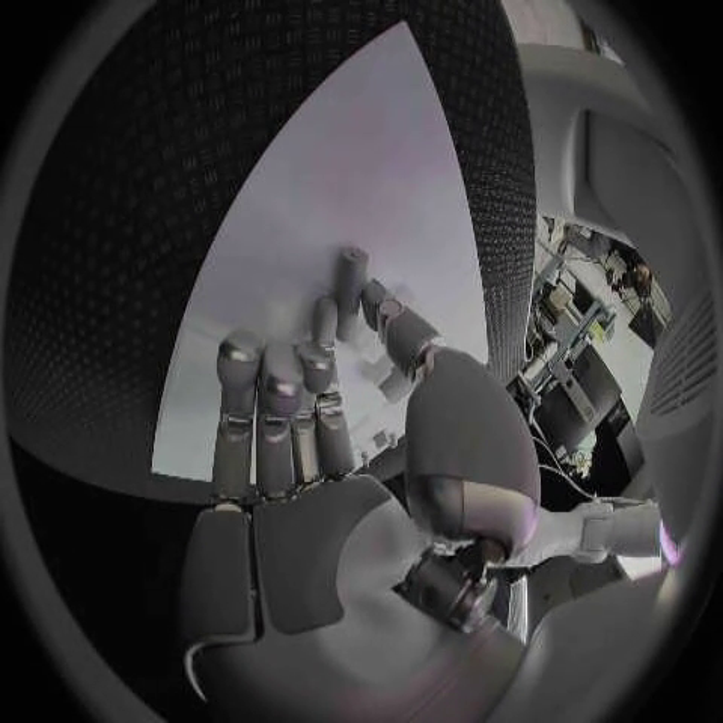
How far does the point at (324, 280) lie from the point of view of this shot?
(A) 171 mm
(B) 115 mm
(B) 115 mm
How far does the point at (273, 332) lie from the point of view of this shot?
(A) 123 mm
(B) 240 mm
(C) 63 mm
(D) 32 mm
(A) 123 mm
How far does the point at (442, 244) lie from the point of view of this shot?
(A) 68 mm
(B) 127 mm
(B) 127 mm
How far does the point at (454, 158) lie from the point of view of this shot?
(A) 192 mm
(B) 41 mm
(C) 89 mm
(C) 89 mm
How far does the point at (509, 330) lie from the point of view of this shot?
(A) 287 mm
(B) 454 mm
(A) 287 mm
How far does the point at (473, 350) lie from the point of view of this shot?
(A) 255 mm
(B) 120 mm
(A) 255 mm
